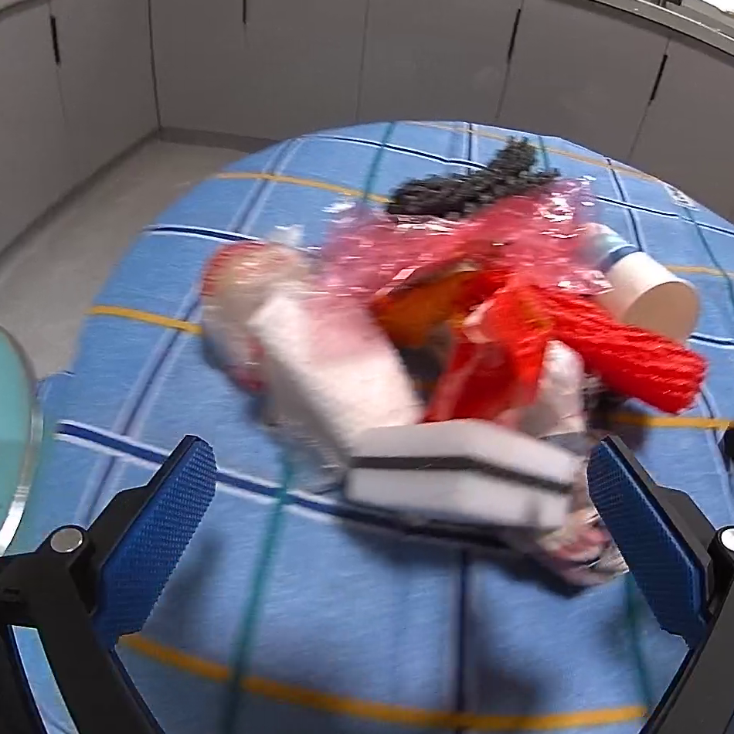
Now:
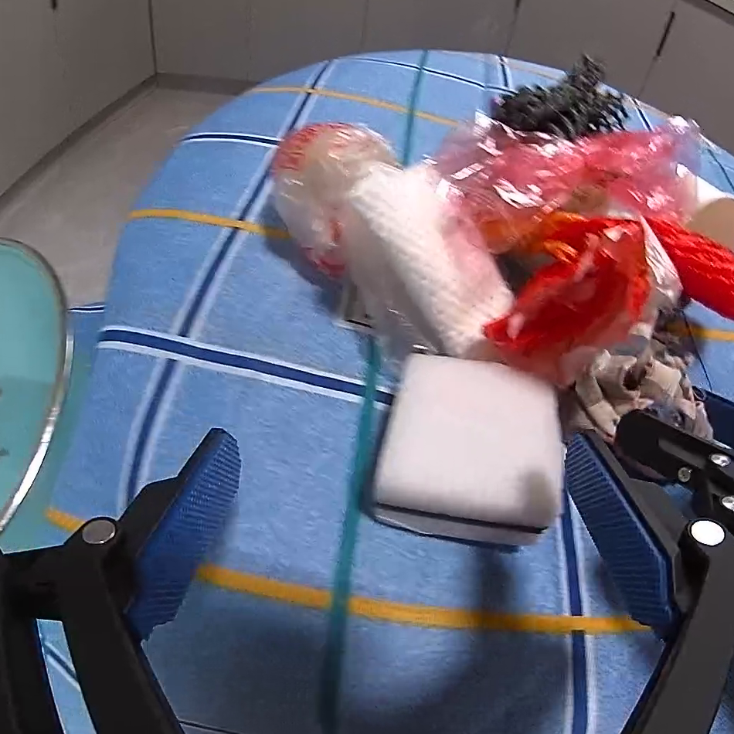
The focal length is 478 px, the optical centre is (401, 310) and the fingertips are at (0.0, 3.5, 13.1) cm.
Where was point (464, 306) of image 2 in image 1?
[371, 423]
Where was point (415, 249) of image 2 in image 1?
[316, 373]
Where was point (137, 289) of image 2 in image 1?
[89, 386]
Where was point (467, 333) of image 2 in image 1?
[374, 449]
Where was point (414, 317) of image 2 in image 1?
[322, 436]
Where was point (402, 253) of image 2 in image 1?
[304, 378]
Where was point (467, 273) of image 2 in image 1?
[373, 391]
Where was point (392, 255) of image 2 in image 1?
[294, 379]
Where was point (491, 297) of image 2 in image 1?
[399, 412]
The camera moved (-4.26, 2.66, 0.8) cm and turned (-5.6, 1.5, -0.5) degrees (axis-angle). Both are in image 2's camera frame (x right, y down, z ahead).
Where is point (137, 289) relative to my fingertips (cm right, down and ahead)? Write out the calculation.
Same point in image 1: (89, 386)
Lens distortion: too large to triangulate
Depth by eye: about 18.9 cm
Right of the camera: about -11.7 cm
Down from the camera: about -1.0 cm
From the fingertips = (right, down, depth) - fingertips = (-11.7, -1.0, 18.9) - (0.0, 3.5, 13.1) = (-11.7, -4.5, 5.8) cm
Between the fingers? no
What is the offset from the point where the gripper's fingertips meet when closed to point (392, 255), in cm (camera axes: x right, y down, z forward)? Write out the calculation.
Same point in image 1: (294, 379)
Lens distortion: small
With the camera's turn undone = (294, 379) rotated by (5.6, -1.5, 0.5) degrees = (281, 331)
Parallax in x = 281 - 392 = -111 px
Pixels from centre = 281 - 401 = -120 px
Depth = (focal length * move right - pixels from centre * move ahead) / parallax = (478 * (-4.26) - (-120) * 0.8) / (-111) = (-2036.28 - (-96)) / (-111) = -1940.28 / (-111) = 17.5 cm
Right of the camera = (x - centre x) * depth / focal length = (392 - 401) * 17.5 / 478 = -0.3 cm
Down from the camera = (y - centre y) * depth / focal length = (255 - 310) * 17.5 / 478 = -2.0 cm
From the fingertips = (right, down, depth) - fingertips = (-0.3, -2.0, 17.5) - (0.0, 3.5, 13.1) = (-0.3, -5.5, 4.4) cm
Between the fingers? no
